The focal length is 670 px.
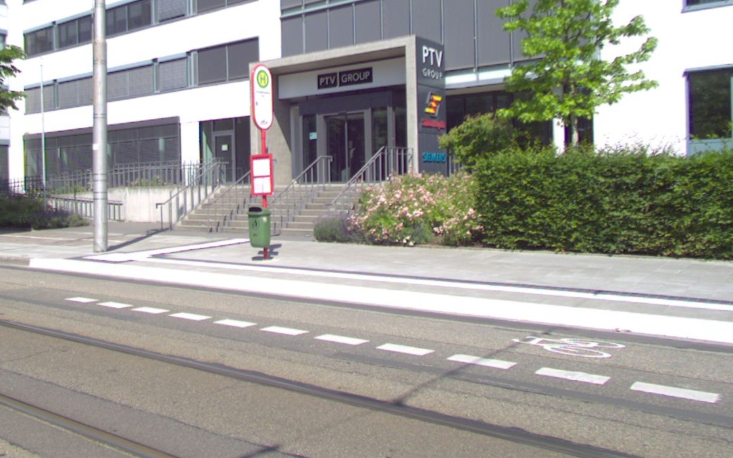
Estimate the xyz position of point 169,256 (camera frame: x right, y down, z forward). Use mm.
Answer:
(-4050, 567, 13506)

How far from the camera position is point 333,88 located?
75.0ft

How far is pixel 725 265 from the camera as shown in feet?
36.4

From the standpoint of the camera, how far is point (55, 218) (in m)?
22.6

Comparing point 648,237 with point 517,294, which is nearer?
point 517,294

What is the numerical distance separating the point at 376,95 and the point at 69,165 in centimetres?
2432

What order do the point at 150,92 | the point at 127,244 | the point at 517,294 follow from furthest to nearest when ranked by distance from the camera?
1. the point at 150,92
2. the point at 127,244
3. the point at 517,294

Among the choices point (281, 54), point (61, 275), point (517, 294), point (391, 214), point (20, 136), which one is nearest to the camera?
point (517, 294)

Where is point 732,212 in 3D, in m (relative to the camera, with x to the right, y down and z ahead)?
(5.62, -0.29, 11.70)

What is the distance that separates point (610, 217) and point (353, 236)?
5150mm

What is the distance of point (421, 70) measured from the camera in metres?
20.5

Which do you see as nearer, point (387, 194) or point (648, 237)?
point (648, 237)

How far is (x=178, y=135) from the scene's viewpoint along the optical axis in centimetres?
2882

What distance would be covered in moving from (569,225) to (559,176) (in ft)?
2.82

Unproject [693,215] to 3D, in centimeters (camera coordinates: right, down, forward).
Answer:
(514, -24, 1188)

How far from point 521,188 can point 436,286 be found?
15.6 ft

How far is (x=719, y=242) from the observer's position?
1180cm

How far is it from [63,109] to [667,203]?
30367 millimetres

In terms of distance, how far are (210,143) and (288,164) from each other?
6.15 meters

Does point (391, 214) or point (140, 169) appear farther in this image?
point (140, 169)

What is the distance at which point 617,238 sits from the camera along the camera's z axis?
12693 mm

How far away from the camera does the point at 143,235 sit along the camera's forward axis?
64.0 feet

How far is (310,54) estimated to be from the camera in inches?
859
